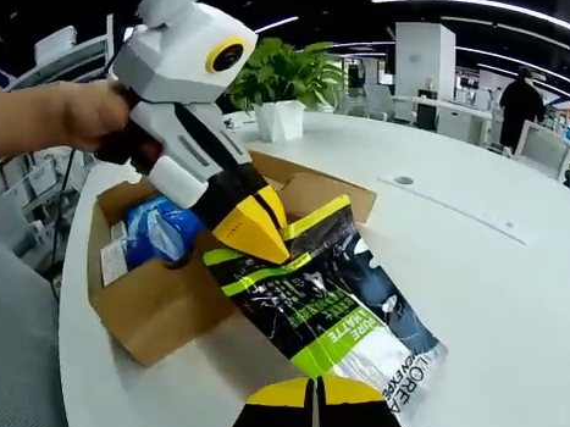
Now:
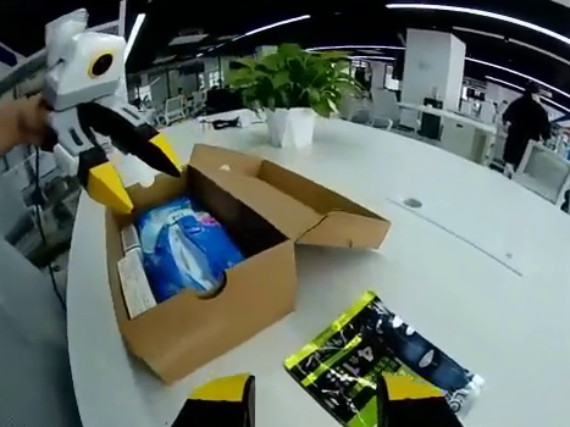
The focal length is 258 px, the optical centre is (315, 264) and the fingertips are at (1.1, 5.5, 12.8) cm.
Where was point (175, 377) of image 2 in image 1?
[153, 359]
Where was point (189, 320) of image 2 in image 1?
[161, 293]
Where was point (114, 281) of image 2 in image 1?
[93, 264]
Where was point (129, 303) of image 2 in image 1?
[106, 281]
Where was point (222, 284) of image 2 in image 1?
[188, 253]
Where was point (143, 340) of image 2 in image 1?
[114, 316]
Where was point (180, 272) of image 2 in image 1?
[154, 251]
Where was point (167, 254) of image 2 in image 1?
[146, 237]
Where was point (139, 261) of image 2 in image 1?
[121, 248]
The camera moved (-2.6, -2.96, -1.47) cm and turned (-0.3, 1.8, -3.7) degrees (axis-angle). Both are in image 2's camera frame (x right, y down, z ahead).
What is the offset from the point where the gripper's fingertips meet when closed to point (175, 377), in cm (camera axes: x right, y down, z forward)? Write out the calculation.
Same point in image 1: (153, 359)
Lens distortion: too large to triangulate
Depth ~ 19.3 cm
Right of the camera ~ -12.8 cm
Down from the camera ~ 10.3 cm
From the fingertips = (right, down, depth) - fingertips = (-12.8, 10.3, 19.3) - (1.1, 5.5, 12.8) = (-13.9, 4.8, 6.5) cm
Between the fingers? no
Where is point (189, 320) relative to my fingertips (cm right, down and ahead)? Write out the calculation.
Same point in image 1: (161, 293)
Lens distortion: too large to triangulate
Depth ~ 17.4 cm
Right of the camera ~ -9.5 cm
Down from the camera ~ 4.2 cm
From the fingertips = (right, down, depth) - fingertips = (-9.5, 4.2, 17.4) - (1.1, 5.5, 12.8) = (-10.6, -1.3, 4.6) cm
Between the fingers? no
